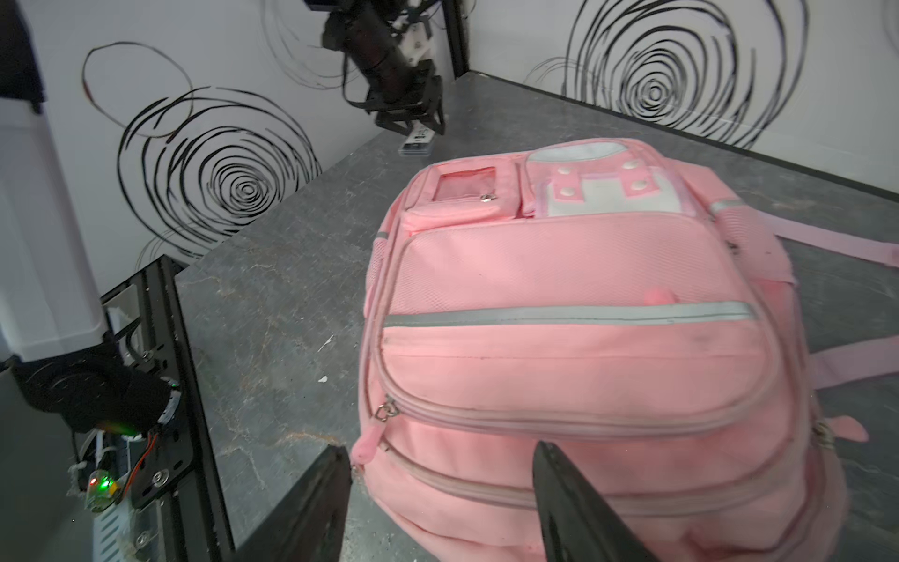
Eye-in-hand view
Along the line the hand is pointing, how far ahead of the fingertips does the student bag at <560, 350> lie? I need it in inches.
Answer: 3.0
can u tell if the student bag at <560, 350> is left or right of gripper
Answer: right
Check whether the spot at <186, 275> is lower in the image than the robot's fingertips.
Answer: no
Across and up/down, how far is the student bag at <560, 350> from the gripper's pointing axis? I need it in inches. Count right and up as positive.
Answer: (2.7, -1.0)
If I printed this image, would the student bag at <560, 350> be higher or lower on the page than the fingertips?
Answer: higher
